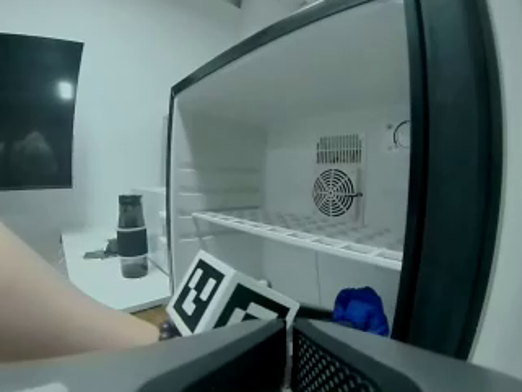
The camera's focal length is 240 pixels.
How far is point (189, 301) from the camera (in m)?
0.184
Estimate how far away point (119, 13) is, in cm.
127.5
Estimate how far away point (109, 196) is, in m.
1.384
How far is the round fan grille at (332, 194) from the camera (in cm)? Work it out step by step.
Actual span ≈ 8.2 cm
Edges: (322, 213), (345, 172)
Apparent span = √((345 - 322)² + (213 - 172)²) = 47 px
Distance from the camera = focal length × actual span / apparent span = 240 × 8.2 / 47 = 41.9 cm
